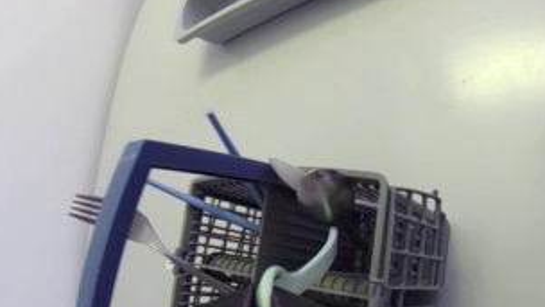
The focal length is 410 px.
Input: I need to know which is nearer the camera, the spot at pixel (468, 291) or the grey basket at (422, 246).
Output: the grey basket at (422, 246)
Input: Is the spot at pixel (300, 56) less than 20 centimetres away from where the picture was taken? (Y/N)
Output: N
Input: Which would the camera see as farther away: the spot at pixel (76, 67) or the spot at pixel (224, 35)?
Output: the spot at pixel (76, 67)
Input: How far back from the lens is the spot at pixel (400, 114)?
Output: 32.1 centimetres
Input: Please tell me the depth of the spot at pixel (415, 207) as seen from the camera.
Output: 20.8 centimetres
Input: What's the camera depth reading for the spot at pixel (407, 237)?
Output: 19.6 centimetres
